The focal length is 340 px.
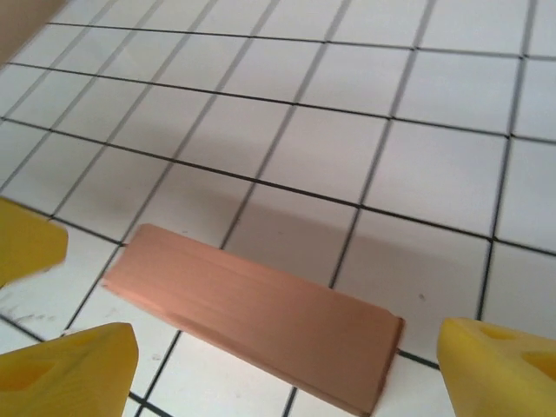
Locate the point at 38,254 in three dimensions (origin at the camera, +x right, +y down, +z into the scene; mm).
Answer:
(-92, 16, 130)

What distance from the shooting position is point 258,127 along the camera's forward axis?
35.7 centimetres

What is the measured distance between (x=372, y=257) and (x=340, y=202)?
0.055m

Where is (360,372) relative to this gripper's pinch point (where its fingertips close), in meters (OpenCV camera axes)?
(0.031, 0.030, 0.044)

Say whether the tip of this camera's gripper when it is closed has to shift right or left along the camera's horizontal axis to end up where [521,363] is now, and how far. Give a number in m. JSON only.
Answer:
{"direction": "right", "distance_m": 0.045}

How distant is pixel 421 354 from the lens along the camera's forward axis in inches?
8.88

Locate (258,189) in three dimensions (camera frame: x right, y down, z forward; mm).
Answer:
(-18, -21, 319)

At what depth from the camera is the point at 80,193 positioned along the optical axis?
1.205 ft

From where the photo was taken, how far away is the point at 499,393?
0.224ft

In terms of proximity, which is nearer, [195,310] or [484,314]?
[195,310]

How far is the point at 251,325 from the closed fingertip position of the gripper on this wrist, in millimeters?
66

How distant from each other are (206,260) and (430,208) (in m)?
0.188

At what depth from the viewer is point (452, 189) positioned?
0.277m

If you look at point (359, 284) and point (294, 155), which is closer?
point (359, 284)

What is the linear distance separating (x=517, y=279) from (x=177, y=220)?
27.6 centimetres

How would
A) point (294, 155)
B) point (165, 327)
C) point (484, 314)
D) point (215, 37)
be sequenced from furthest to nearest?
point (215, 37), point (294, 155), point (165, 327), point (484, 314)

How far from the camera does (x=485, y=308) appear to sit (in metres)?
0.230

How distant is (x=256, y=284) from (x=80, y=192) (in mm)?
293

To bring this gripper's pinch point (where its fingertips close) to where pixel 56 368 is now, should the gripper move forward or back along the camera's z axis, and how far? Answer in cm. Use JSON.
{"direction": "back", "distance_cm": 2.6}

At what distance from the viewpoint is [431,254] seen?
255 mm

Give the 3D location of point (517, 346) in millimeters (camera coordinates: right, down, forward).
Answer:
(50, 28, 71)

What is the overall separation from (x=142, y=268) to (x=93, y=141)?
0.290 metres

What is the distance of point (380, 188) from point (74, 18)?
1.945 ft

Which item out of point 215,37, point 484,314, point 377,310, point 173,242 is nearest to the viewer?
point 377,310

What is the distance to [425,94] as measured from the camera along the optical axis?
0.330m

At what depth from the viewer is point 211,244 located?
0.301m

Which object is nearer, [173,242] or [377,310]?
[377,310]
